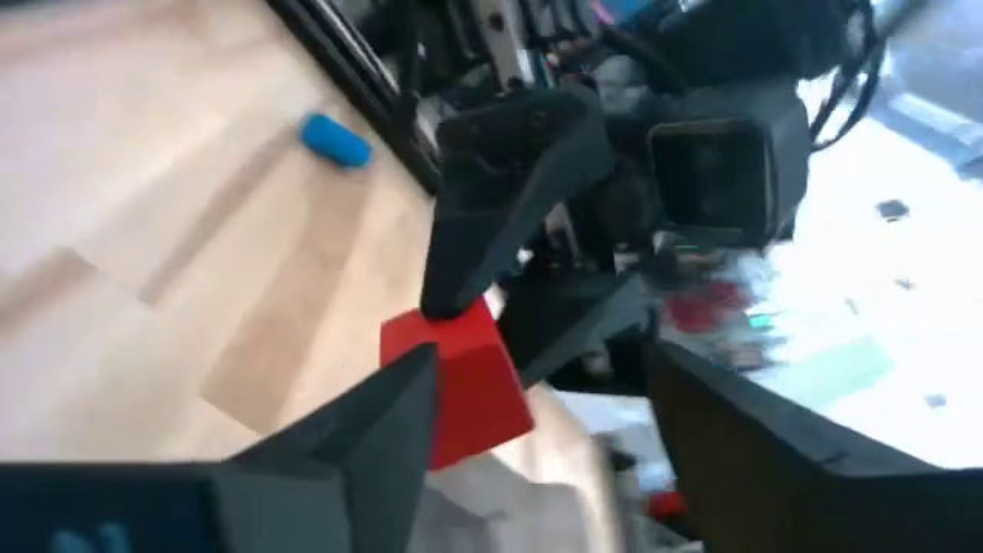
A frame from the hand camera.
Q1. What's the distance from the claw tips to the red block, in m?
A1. Approx. 0.020 m.

